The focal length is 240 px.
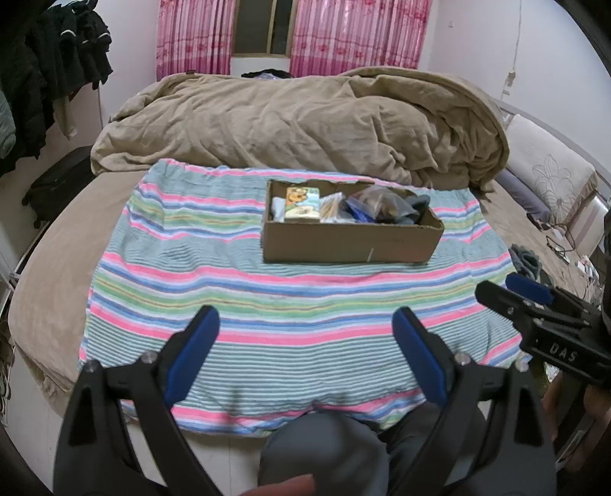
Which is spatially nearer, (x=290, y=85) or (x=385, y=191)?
(x=385, y=191)

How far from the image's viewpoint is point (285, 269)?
29.9cm

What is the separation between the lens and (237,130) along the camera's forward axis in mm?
485

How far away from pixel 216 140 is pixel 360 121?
331mm

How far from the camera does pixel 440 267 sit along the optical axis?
0.341 m

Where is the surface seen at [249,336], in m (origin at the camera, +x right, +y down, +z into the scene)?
(-0.056, 0.092, 0.226)

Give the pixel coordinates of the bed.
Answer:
[50,267]

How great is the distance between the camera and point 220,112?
0.488 metres

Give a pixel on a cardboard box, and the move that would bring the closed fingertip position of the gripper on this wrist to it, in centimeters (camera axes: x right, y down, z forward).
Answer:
[344, 244], offset (5.2, -3.8, 16.6)

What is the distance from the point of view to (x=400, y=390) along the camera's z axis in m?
0.206

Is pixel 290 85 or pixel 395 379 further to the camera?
pixel 290 85

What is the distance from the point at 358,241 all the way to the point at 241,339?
0.183 m

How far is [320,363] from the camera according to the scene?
0.214m

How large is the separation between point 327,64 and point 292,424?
292.2cm

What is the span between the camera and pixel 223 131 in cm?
47.8

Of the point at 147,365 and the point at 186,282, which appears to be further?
the point at 186,282

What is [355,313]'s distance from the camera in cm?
25.9

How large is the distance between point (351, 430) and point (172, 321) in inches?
9.23

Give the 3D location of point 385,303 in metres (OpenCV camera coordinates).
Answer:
(0.103, 0.072, 0.278)

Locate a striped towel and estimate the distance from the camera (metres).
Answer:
(290, 305), 0.263 metres
